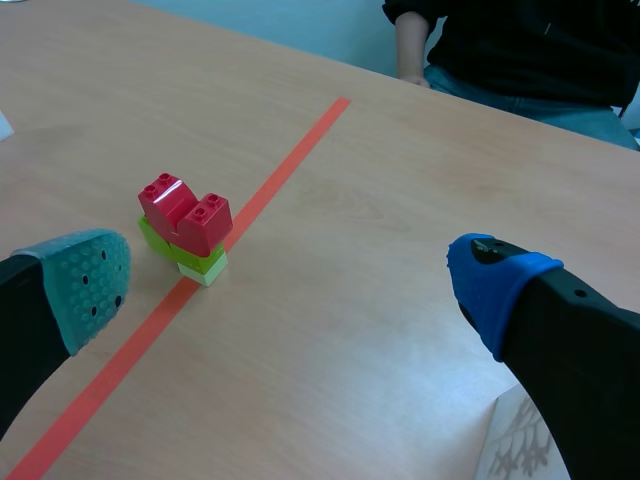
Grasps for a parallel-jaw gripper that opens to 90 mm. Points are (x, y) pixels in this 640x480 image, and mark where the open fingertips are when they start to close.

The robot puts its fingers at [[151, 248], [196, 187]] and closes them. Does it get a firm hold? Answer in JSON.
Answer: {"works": true}

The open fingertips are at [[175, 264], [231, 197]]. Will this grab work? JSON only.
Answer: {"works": true}

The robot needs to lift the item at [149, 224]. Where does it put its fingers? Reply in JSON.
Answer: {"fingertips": [[139, 208], [234, 239]]}

